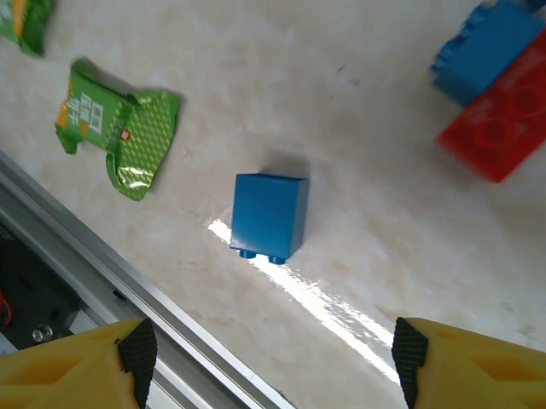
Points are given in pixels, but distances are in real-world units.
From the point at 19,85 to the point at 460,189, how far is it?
299mm

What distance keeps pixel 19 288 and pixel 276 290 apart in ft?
0.67

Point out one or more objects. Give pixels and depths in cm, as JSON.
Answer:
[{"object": "blue lego", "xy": [270, 216], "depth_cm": 16.3}, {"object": "metal rail", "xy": [76, 256], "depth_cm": 25.3}]

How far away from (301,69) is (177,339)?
19.4 centimetres

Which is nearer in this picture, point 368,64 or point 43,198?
point 368,64

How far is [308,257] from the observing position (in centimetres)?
19.3

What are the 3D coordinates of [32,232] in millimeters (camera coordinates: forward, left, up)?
(255, 184, -18)

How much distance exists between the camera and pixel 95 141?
20.4cm

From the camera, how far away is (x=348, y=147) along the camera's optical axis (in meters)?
0.18

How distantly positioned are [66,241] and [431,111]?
0.26 metres

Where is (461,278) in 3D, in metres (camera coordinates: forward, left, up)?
(0.170, -0.096, -0.036)

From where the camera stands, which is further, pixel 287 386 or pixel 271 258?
pixel 287 386

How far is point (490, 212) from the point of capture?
16.2cm

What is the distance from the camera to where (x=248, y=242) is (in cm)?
16.8

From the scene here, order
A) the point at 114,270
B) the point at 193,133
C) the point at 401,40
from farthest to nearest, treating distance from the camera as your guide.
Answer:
the point at 114,270, the point at 193,133, the point at 401,40

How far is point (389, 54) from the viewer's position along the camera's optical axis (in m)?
0.17

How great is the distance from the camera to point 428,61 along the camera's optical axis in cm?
16.3

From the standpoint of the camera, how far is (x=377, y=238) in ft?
0.59
